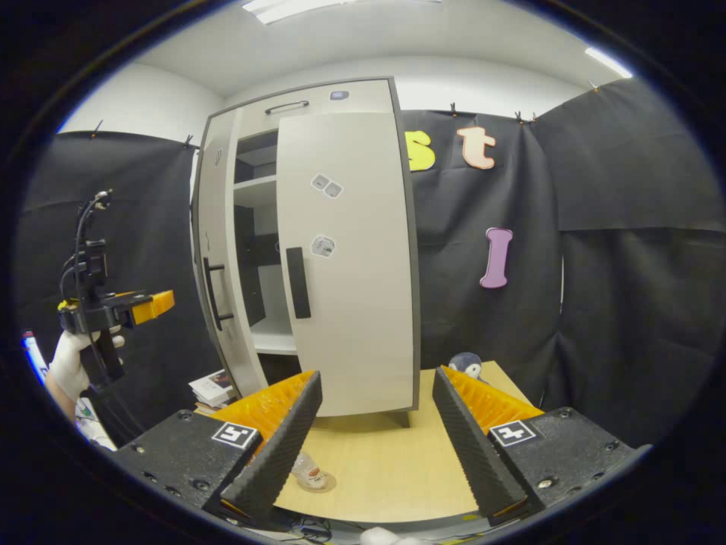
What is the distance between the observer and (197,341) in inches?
40.46

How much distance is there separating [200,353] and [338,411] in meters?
0.982

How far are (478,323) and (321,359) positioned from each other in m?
0.802

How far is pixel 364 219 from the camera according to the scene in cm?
45.3

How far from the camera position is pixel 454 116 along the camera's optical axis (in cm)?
90.8

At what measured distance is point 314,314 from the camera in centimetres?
47.3

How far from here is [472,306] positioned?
3.262 ft

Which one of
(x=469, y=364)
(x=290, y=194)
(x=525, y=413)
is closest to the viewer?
(x=525, y=413)

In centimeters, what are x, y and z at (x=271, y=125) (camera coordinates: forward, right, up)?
(45.4, -22.5, 40.8)

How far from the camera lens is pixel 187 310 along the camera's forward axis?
99.7 cm

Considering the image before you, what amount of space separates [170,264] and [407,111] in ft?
4.819

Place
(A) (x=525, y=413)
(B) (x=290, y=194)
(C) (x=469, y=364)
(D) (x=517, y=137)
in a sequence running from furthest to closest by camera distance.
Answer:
1. (D) (x=517, y=137)
2. (C) (x=469, y=364)
3. (B) (x=290, y=194)
4. (A) (x=525, y=413)

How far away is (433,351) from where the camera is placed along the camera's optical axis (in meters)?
1.049

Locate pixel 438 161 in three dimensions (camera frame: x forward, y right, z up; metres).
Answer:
(0.958, 0.338, 0.576)

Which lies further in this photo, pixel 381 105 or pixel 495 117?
pixel 495 117

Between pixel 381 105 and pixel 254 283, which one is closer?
pixel 381 105

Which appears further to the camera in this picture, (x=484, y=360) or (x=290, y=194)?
(x=484, y=360)

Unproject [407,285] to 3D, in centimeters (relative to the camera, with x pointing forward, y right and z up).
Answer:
(48.1, 8.9, -3.0)

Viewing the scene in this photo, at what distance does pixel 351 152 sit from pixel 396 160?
0.307 ft

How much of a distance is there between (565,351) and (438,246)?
91.1cm

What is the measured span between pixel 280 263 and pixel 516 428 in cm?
80.9

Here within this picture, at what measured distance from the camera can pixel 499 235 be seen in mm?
933

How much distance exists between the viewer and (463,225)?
967 mm
